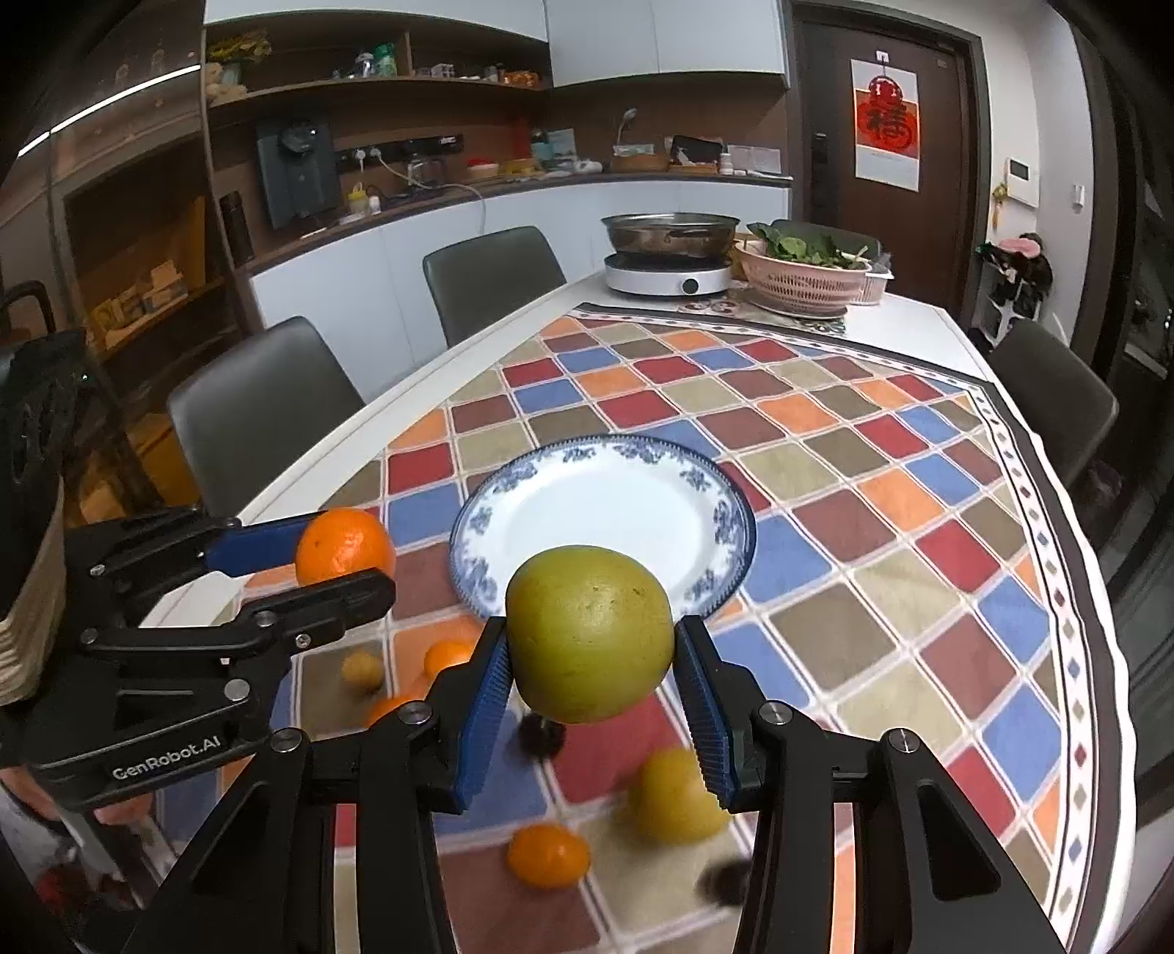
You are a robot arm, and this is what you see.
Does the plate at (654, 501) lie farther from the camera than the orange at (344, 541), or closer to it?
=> Farther
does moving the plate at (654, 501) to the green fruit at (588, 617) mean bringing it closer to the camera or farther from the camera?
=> Closer
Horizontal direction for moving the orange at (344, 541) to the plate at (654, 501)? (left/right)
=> Right
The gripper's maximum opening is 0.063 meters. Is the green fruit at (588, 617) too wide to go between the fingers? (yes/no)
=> No
